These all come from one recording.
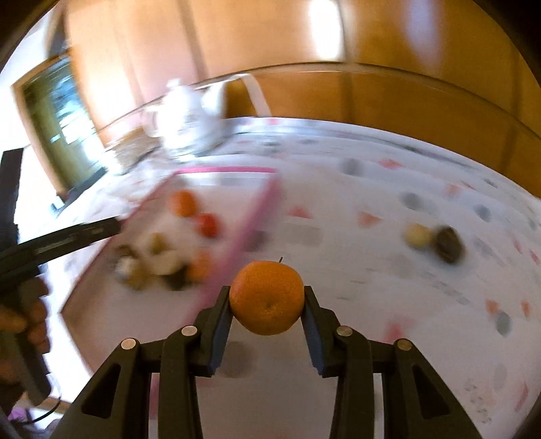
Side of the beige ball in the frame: right.
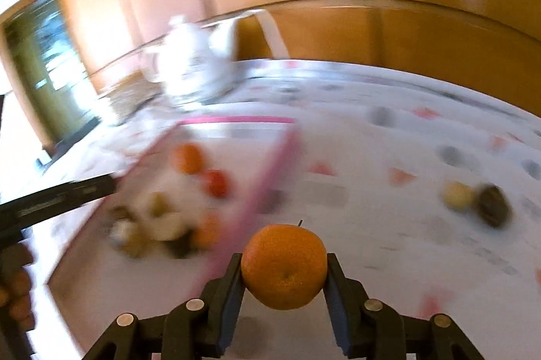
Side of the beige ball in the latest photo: right.
